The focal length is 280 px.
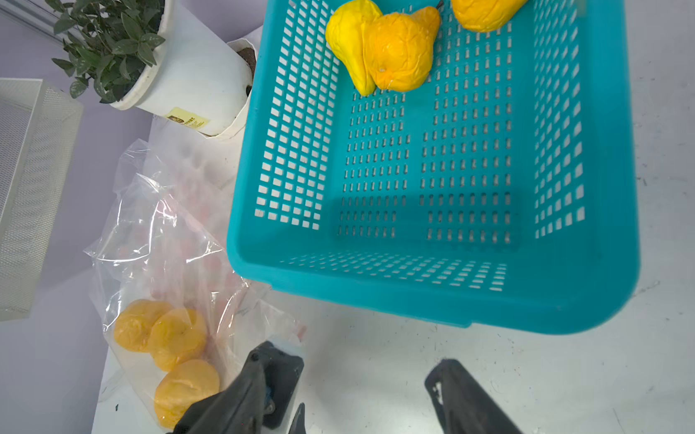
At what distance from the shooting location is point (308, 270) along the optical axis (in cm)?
20.3

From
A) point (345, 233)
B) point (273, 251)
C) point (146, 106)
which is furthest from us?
point (146, 106)

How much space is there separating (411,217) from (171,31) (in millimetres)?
345

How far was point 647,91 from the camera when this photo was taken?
0.200 meters

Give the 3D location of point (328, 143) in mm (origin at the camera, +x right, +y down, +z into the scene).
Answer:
(-23, -80, 329)

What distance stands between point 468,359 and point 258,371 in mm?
198

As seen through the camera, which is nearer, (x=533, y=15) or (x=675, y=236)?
(x=675, y=236)

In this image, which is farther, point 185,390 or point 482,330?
point 185,390

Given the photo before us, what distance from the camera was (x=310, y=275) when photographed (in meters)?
0.195

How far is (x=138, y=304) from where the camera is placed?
0.410 m

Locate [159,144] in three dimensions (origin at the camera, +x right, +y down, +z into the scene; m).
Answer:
(-0.399, -0.145, 0.599)

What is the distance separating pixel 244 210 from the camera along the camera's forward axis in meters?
0.252

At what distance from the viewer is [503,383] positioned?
213 millimetres

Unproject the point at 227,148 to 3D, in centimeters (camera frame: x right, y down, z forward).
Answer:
(-19.7, -10.6, 46.3)

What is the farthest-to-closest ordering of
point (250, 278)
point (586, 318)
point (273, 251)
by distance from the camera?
1. point (273, 251)
2. point (250, 278)
3. point (586, 318)

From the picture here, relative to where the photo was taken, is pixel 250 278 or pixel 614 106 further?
pixel 250 278

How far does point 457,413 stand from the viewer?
8.1cm

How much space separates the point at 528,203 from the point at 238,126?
0.409 meters

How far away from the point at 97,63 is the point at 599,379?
0.529m

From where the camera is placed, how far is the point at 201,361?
1.191 feet

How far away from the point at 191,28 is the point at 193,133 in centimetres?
20.5

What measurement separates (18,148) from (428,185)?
2.205 feet

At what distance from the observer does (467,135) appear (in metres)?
0.260
